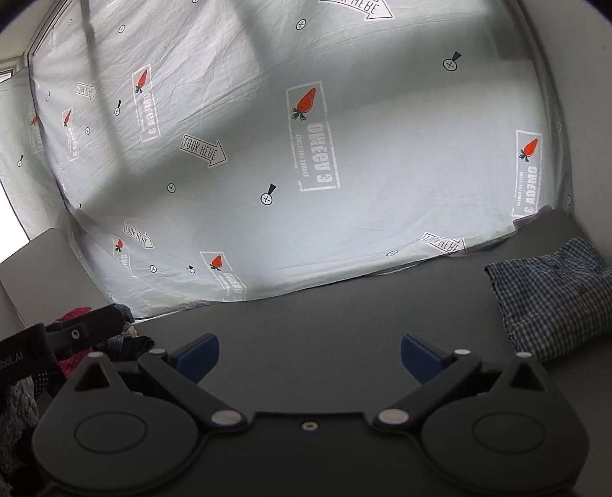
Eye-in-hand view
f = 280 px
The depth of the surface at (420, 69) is 41 cm.
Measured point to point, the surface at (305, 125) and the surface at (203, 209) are 34 cm apart.
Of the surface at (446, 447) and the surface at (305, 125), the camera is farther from the surface at (305, 125).
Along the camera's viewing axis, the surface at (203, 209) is 67 cm out.
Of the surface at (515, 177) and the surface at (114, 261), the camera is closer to the surface at (515, 177).
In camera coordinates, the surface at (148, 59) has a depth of 51 cm.
